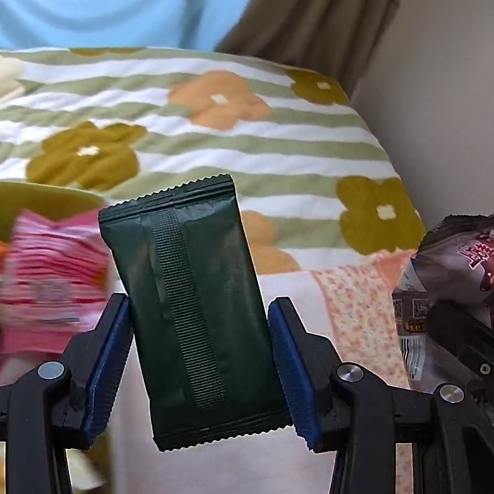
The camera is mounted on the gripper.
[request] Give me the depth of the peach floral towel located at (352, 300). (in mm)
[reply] 463 millimetres
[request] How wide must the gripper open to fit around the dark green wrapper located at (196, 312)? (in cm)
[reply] 4.2 centimetres
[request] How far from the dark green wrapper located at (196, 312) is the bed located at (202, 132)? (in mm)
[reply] 877 millimetres
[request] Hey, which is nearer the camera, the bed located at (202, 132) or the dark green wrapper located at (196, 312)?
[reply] the dark green wrapper
